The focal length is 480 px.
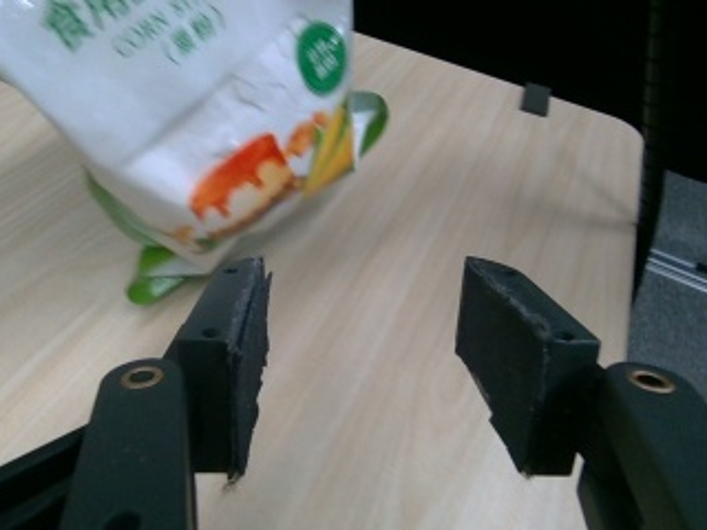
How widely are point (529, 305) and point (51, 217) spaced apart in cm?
24.6

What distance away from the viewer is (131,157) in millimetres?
156

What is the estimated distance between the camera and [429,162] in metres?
0.318

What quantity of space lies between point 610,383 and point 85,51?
15.8 cm

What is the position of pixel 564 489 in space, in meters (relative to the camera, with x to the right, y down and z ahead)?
(0.081, 0.087, 0.190)

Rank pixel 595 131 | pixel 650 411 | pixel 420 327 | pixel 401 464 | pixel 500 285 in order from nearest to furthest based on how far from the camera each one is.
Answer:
pixel 650 411, pixel 500 285, pixel 401 464, pixel 420 327, pixel 595 131

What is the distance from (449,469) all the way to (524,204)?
0.583 feet

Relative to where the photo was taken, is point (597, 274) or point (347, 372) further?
point (597, 274)

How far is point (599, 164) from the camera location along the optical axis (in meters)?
0.346

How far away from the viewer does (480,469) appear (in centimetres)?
19.0

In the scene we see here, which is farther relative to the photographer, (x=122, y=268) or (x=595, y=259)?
(x=595, y=259)

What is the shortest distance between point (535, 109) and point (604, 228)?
128 mm

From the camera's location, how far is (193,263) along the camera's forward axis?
0.208 metres

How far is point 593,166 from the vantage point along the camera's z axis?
34.3 cm

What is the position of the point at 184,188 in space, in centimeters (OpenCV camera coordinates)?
(-6.1, -2.7, 16.9)

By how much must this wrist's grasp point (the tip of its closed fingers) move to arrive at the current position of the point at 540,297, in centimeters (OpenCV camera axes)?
(3.1, -0.2, -2.6)

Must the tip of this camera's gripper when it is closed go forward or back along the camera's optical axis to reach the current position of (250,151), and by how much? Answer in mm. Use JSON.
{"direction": "forward", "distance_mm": 65}

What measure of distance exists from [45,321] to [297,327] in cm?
11.1

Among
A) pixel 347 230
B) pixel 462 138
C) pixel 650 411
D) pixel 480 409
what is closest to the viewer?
pixel 650 411

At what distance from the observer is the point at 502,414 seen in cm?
8.7

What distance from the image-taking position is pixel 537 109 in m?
0.380

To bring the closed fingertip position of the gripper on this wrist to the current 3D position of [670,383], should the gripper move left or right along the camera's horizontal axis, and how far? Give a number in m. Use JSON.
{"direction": "right", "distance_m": 0.043}

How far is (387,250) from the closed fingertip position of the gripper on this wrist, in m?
0.147

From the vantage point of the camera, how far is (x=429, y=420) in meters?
0.200

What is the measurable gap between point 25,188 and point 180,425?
0.256 metres

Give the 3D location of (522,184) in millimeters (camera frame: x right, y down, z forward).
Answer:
(109, -52, 317)

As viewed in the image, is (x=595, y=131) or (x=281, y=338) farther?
(x=595, y=131)
